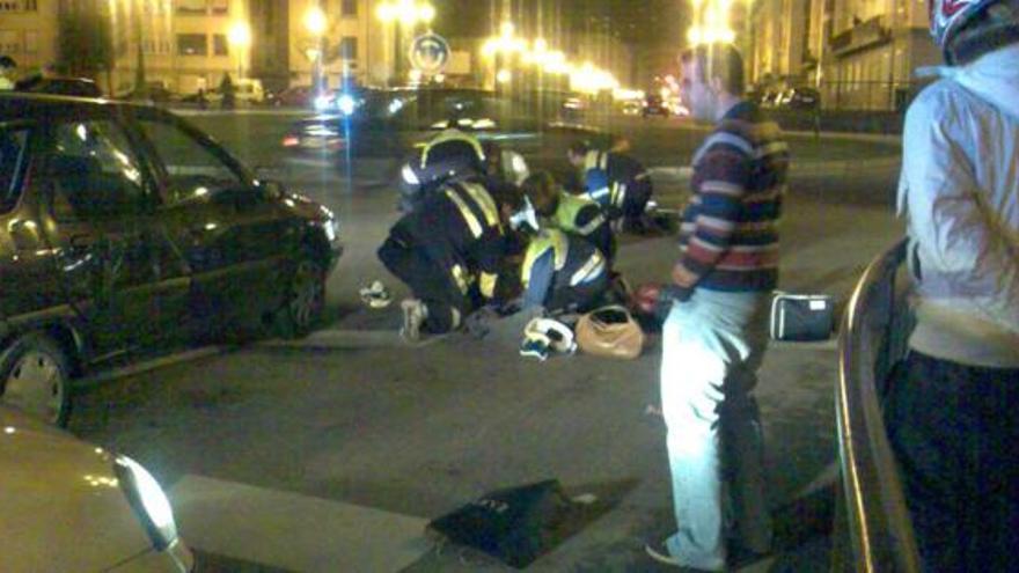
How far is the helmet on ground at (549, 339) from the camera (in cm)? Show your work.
Edges: (521, 345), (577, 345)
Actual size ≈ 36.3 cm
Apparent size = 577 - 521 = 56 px
Focal length ≈ 1360 px
Depth = focal length · actual size / apparent size = 1360 · 36.3 / 56 = 881.6 cm
